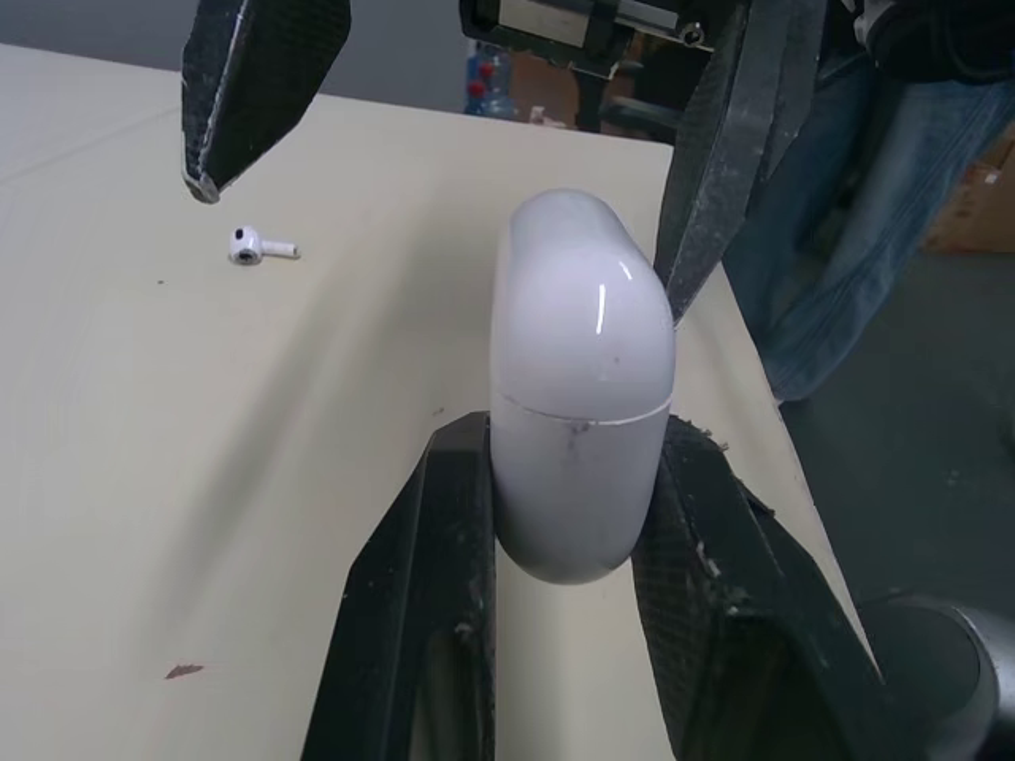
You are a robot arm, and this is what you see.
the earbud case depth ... 2.5 inches.
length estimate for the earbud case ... 1.9 inches.
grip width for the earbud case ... 0.8 inches.
